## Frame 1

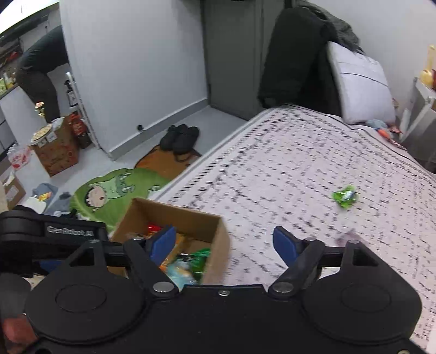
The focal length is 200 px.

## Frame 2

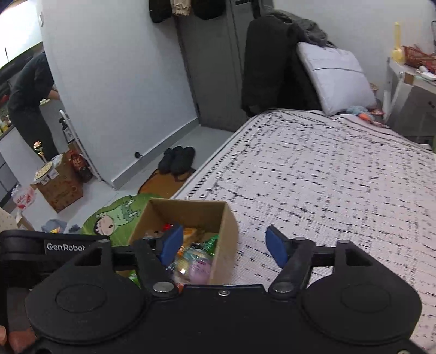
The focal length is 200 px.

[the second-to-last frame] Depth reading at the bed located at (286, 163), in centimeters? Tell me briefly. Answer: The depth is 44.4 centimetres.
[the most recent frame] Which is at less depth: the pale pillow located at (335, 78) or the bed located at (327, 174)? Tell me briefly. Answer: Going with the bed.
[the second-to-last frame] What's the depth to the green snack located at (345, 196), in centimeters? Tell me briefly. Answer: The green snack located at (345, 196) sits about 34.9 centimetres away.
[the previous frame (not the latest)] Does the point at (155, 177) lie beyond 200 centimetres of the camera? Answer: No
